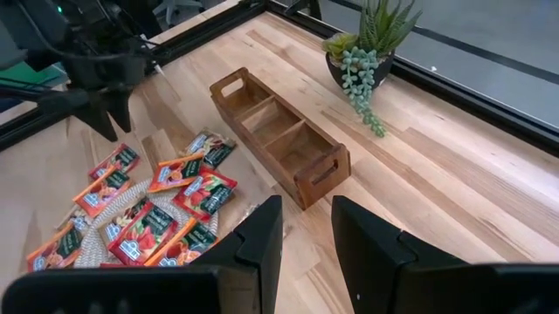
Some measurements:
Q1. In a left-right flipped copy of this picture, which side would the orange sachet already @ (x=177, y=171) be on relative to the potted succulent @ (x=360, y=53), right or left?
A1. right

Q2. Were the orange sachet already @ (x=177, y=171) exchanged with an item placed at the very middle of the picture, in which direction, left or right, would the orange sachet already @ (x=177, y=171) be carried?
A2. right

